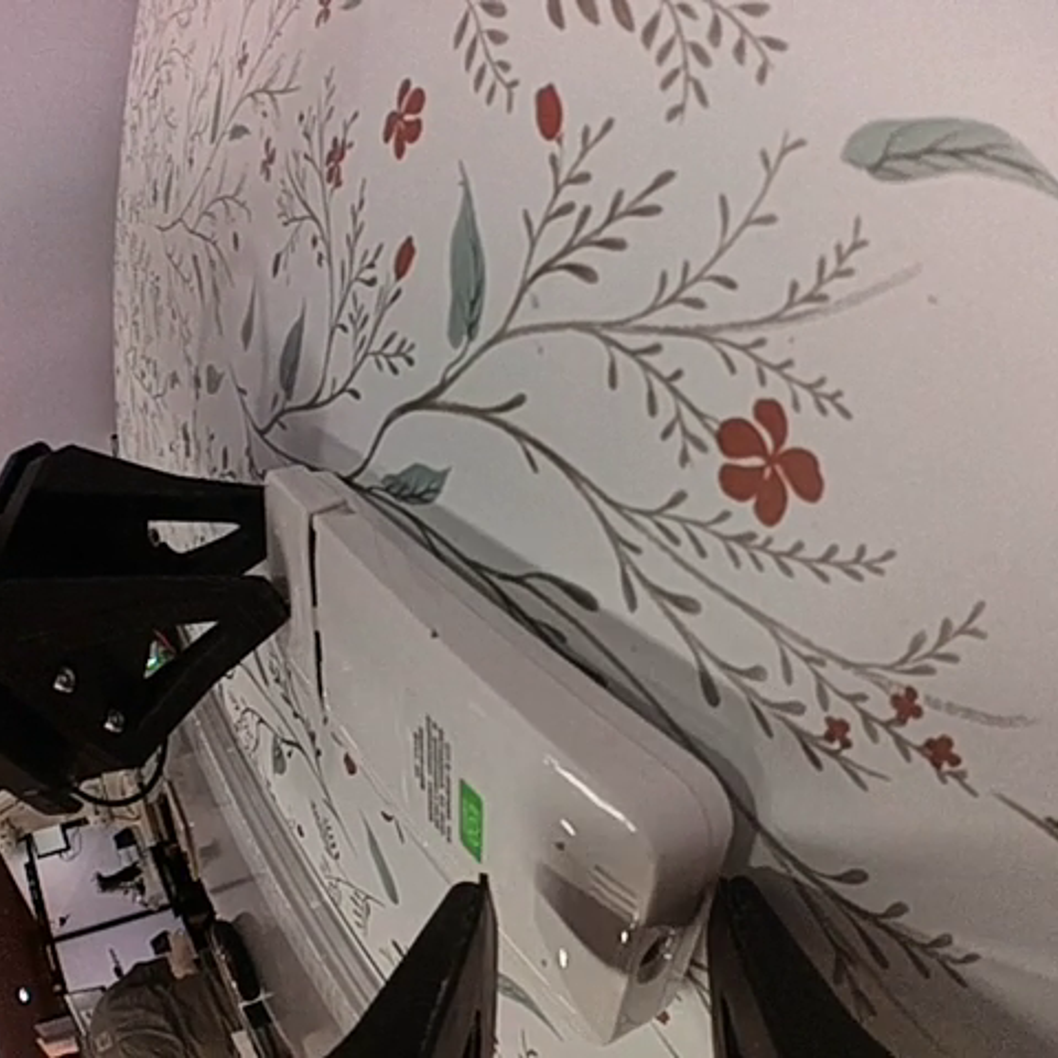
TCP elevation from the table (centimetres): 1.7
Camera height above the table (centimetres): 7.0
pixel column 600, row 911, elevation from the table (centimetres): 1.8
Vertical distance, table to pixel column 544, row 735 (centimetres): 1.7
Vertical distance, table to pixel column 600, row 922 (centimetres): 1.8
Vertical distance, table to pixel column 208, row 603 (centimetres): 3.5
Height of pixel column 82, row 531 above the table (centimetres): 6.2
